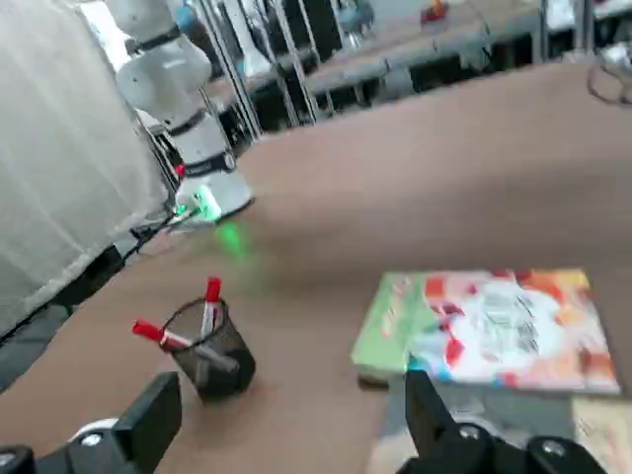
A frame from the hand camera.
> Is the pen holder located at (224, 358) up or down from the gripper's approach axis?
down
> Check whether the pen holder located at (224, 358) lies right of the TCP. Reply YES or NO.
NO
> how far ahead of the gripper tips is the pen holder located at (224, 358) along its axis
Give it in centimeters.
around 28.5 centimeters
